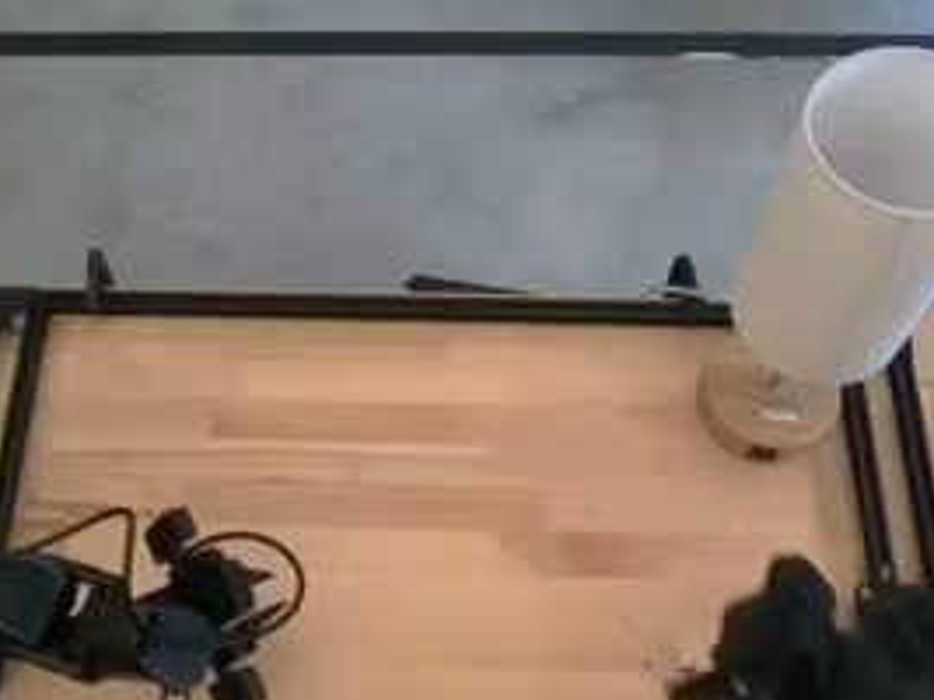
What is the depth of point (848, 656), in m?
0.68
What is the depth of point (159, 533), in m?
0.96
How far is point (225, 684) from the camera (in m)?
0.93
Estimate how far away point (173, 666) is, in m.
0.81
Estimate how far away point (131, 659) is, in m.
0.81
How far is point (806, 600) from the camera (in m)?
0.74
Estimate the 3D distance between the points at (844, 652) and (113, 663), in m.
0.51
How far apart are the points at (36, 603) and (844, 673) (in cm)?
56.0
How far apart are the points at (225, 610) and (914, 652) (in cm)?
50.4
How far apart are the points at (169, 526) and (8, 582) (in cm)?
16.7
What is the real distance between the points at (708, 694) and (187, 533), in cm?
44.7
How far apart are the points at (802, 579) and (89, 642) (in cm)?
51.3
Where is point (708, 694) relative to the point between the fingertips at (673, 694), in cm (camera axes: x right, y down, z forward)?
1.5, -0.7, -3.8
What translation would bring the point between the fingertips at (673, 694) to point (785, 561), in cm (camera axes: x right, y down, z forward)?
6.8, -9.7, -3.6
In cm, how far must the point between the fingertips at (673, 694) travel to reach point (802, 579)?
12.4
